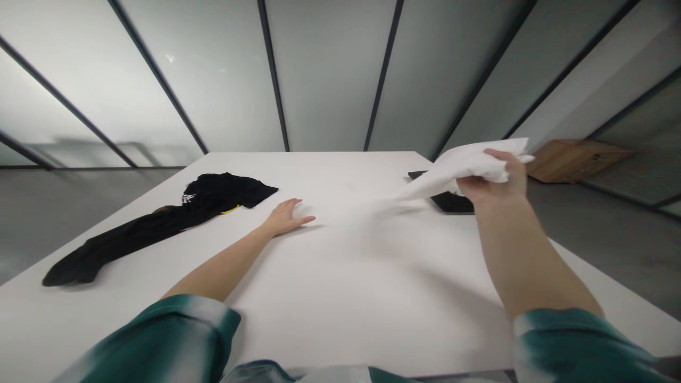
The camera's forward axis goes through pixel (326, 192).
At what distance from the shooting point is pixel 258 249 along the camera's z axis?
1.231 ft

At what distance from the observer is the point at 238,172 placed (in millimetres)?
717

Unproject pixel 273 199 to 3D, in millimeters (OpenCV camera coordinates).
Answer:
(-183, 31, 574)

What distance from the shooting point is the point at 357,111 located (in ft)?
5.896

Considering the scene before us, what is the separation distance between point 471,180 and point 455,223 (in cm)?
25.1

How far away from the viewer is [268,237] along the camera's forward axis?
399 mm

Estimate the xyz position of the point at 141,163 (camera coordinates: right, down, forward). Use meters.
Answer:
(-2.615, -0.550, 2.345)

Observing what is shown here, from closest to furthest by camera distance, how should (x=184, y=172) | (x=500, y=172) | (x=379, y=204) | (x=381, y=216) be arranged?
(x=500, y=172) < (x=381, y=216) < (x=379, y=204) < (x=184, y=172)

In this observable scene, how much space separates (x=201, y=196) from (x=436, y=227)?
0.726 metres

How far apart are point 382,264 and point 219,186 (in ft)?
2.001

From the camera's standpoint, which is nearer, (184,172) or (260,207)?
(260,207)

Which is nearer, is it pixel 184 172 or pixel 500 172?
pixel 500 172

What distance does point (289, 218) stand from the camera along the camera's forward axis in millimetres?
432

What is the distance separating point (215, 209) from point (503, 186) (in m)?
0.662

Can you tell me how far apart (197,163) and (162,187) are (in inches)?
8.05

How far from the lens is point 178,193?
62.3 cm

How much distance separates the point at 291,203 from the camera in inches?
18.58

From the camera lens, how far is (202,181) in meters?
0.631

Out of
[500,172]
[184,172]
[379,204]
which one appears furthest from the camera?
[184,172]

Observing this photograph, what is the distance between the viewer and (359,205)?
55.7 cm

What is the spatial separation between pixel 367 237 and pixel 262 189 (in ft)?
1.385

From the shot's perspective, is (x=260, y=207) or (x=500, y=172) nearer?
(x=500, y=172)

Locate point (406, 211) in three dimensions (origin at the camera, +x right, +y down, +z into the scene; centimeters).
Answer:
(25.1, 7.9, 51.8)
